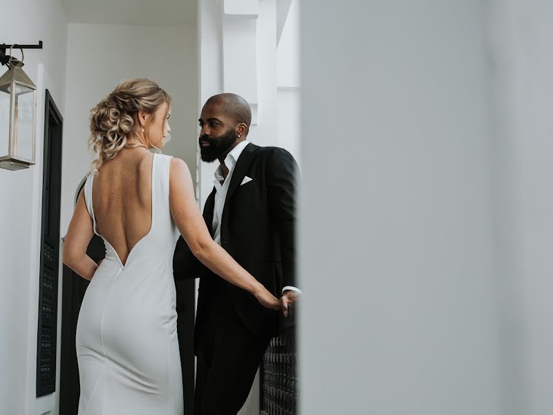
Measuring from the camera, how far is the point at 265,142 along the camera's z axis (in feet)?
15.3

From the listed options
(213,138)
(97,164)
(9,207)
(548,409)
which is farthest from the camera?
(9,207)

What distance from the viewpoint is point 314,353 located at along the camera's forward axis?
0.41 metres

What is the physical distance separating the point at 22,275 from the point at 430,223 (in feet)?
14.6

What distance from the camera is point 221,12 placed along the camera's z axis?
190 inches

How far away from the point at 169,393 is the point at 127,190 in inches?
27.3

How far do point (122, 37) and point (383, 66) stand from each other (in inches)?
264

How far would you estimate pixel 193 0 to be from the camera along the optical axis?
6.35 metres

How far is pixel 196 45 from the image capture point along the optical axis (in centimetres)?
664

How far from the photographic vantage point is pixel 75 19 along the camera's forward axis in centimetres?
662

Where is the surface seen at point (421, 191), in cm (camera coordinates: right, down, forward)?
(9, -1, 43)

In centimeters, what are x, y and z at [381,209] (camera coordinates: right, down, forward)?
(6, 0, 42)

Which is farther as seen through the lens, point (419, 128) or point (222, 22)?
point (222, 22)

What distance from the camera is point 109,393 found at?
7.24 ft

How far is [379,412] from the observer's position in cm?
41

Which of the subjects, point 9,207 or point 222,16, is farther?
point 222,16

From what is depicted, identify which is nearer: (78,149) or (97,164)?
(97,164)

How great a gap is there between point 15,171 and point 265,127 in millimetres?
1636

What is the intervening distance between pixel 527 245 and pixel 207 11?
4.83 m

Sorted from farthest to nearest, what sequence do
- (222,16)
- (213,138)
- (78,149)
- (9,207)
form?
(78,149) → (222,16) → (9,207) → (213,138)

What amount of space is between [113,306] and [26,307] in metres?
2.78

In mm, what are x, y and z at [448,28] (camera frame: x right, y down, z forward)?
(111, -116, 438)

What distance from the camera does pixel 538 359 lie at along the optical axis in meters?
0.42
